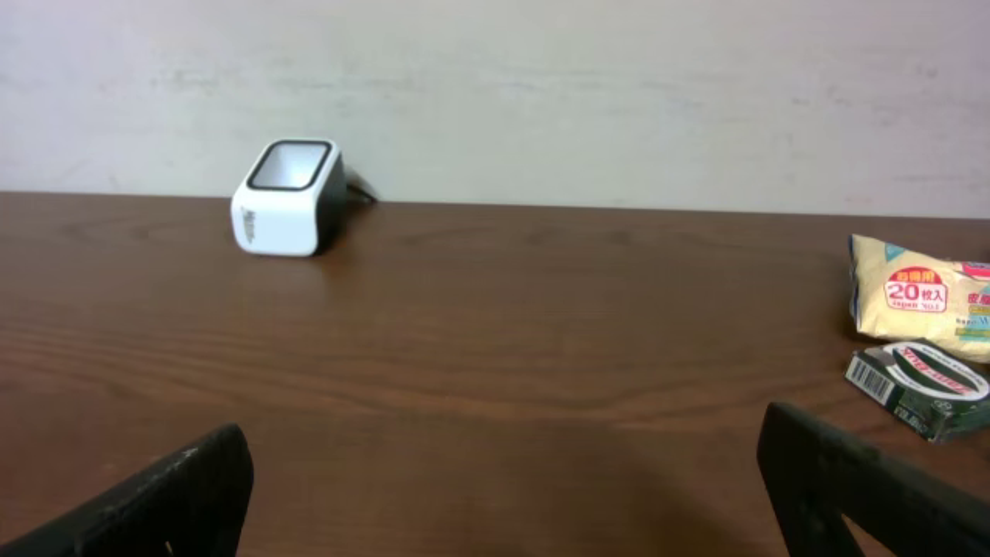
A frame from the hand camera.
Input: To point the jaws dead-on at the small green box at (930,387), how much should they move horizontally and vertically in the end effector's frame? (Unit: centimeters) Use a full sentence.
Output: To line the gripper up with the small green box at (930,387) in its own frame, it should move 27.5 centimeters to the right and 12.2 centimeters down.
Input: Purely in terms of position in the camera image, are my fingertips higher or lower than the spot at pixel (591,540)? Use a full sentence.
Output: The fingertips are higher in the camera image.
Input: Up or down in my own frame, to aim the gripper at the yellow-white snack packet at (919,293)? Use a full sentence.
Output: To aim directly at the yellow-white snack packet at (919,293), the end effector must shift, in its own frame, down.
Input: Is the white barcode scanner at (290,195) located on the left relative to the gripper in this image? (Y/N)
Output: Y
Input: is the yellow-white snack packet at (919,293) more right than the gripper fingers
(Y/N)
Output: Y
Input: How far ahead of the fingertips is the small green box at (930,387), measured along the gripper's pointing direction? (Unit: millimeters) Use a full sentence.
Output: Along where the gripper points, the separation between its tips and the small green box at (930,387) is 185 millimeters.
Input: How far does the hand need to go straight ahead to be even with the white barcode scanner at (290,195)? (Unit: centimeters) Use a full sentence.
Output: In the gripper's forward direction, the gap from the tips to the white barcode scanner at (290,195) measures 40.0 centimeters.
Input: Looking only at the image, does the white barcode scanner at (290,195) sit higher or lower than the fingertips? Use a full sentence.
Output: The white barcode scanner at (290,195) is higher in the image.
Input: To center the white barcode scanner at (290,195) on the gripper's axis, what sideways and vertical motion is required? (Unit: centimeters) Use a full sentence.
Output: Aligning the claw with the white barcode scanner at (290,195) in the gripper frame takes 19.7 centimeters to the left and 5.9 centimeters down.
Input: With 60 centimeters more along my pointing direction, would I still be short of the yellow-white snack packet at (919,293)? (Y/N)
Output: N
